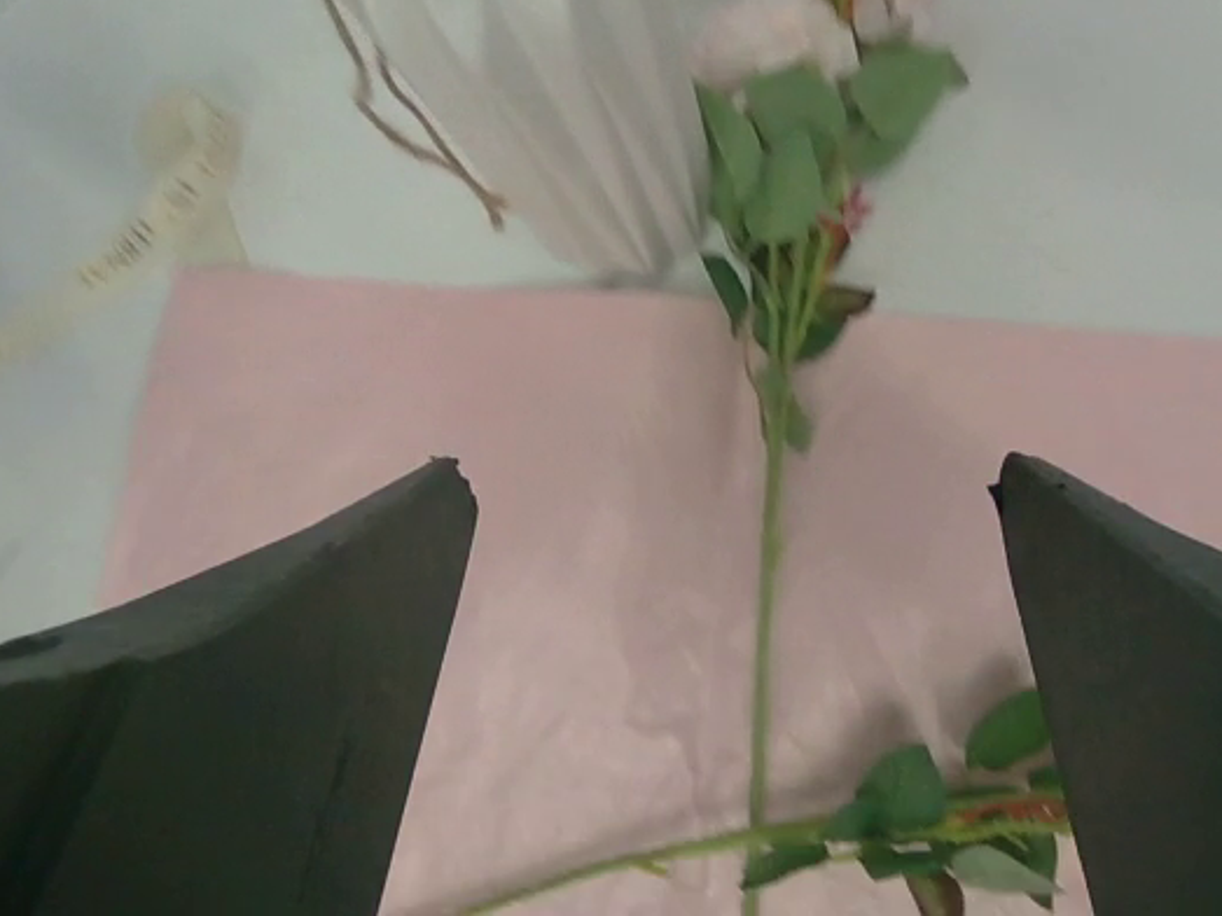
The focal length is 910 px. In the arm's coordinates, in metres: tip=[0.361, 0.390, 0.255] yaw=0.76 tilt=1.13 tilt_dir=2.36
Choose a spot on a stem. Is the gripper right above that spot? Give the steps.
Stem: at (765, 590)
Spot straight below the gripper: (782, 545)
Offset right in the picture ≈ -0.007 m
Offset up in the picture ≈ -0.018 m
Picture right, in the arm's axes = (cos(yaw), sin(yaw)) = (cos(0.76), sin(0.76)) = (0.725, 0.689)
Picture up, in the arm's axes = (-sin(yaw), cos(yaw)) = (-0.689, 0.725)
Move = offset right * picture right + offset up * picture up = -0.007 * (0.725, 0.689) + (-0.018) * (-0.689, 0.725) = (0.007, -0.018) m
New position = tip + move = (0.361, 0.390) + (0.007, -0.018) = (0.368, 0.372) m
Distance to move = sqrt(0.007^2 + (-0.018)^2) = 0.019 m
Lined up (within 0.02 m)? 0.019 < 0.02, so yes
